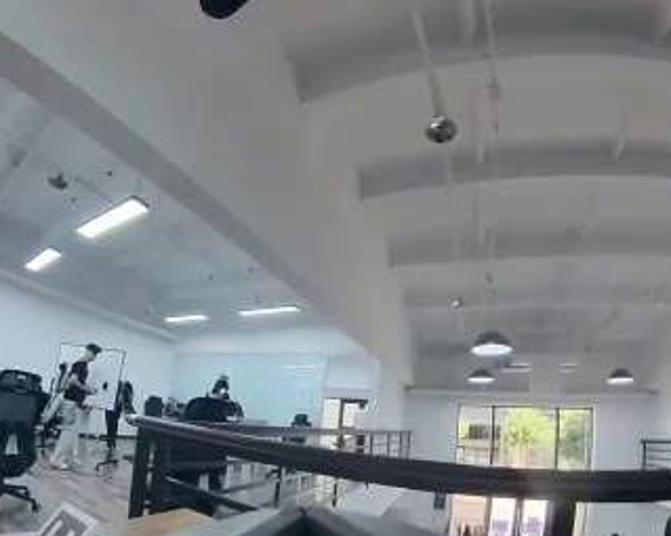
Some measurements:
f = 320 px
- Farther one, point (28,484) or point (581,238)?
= point (581,238)
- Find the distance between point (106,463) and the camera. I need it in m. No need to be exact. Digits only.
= 3.0
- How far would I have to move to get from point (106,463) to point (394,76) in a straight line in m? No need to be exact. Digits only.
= 5.2
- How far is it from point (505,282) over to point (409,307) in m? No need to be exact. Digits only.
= 1.6
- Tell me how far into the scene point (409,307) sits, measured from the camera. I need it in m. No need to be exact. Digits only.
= 5.4
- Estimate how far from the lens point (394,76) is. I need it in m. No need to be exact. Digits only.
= 2.3
